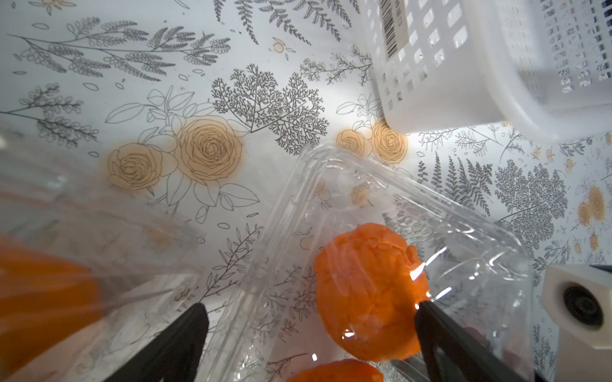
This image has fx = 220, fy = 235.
(1) Does the hand have to go higher or lower in its camera image to point at the white basket seen at x=447, y=102?
a) down b) up
Solution: b)
(2) Does the hand have to go higher or lower in its camera image to point at the barcode sticker seen at x=389, y=30?
a) down b) up
Solution: b)
(3) The barcode sticker seen at x=389, y=30 - right of the hand or not?
a) No b) Yes
Solution: b)
(4) left or right of the jaws: the white basket seen at x=447, y=102
a) right b) left
Solution: a)
